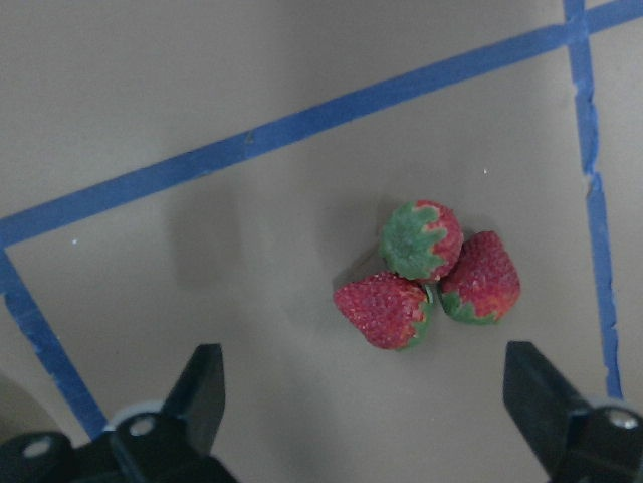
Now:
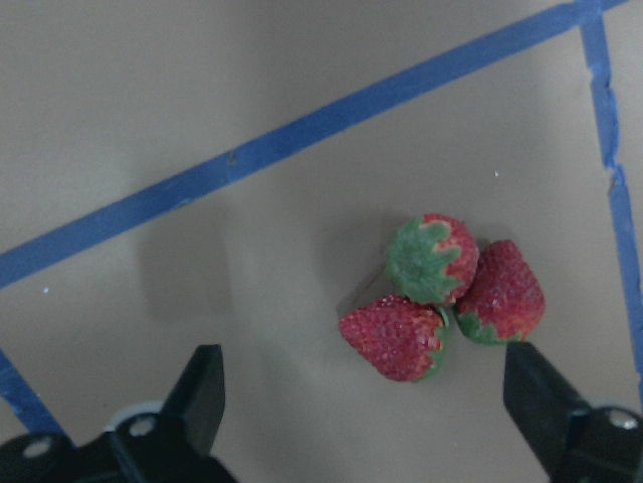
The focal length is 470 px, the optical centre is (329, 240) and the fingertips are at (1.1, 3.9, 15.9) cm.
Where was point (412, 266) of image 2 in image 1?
[403, 244]
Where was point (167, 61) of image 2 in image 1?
[200, 47]
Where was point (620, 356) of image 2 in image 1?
[590, 349]
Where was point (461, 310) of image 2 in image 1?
[445, 290]
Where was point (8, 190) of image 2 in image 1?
[51, 149]
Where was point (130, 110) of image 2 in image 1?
[164, 87]
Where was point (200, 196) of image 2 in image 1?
[219, 169]
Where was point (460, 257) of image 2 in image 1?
[446, 238]
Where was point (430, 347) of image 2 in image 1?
[414, 318]
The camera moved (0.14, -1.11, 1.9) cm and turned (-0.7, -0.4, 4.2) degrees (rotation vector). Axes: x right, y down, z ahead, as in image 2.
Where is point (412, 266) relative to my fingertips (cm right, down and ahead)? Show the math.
In image 1: (403, 244)
Lens distortion: small
Without the rotation = (403, 244) rotated by (0.7, 0.4, -4.2) degrees = (406, 233)
Parallax in y = 233 - 266 = -33 px
Pixels from centre = 233 - 240 = -7 px
Depth = (focal length * move down - pixels from centre * move ahead) / parallax = (470 * (-1.11) - (-7) * 1.9) / (-33) = (-521.7 - (-13.3)) / (-33) = -508.4 / (-33) = 15.4 cm
Right of the camera = (x - centre x) * depth / focal length = (412 - 329) * 15.4 / 470 = 2.7 cm
Down from the camera = (y - centre y) * depth / focal length = (266 - 240) * 15.4 / 470 = 0.9 cm
Offset = (right, down, depth) - fingertips = (2.7, 0.9, 15.4) - (1.1, 3.9, 15.9) = (1.6, -3.0, -0.5) cm
If I closed now, would that point be between the fingertips? no
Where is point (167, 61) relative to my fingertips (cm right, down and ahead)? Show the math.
In image 1: (200, 47)
Lens distortion: small
Without the rotation = (200, 47) rotated by (0.7, 0.4, -4.2) degrees = (189, 51)
Parallax in x = 189 - 167 = 22 px
Pixels from centre = 189 - 329 = -140 px
Depth = (focal length * move right - pixels from centre * move ahead) / parallax = (470 * 0.14 - (-140) * 1.9) / 22 = (65.8 - (-266)) / 22 = 331.8 / 22 = 15.1 cm
Right of the camera = (x - centre x) * depth / focal length = (167 - 329) * 15.1 / 470 = -5.2 cm
Down from the camera = (y - centre y) * depth / focal length = (61 - 240) * 15.1 / 470 = -5.8 cm
Offset = (right, down, depth) - fingertips = (-5.2, -5.8, 15.1) - (1.1, 3.9, 15.9) = (-6.3, -9.7, -0.8) cm
If I closed now, would that point be between the fingertips? no
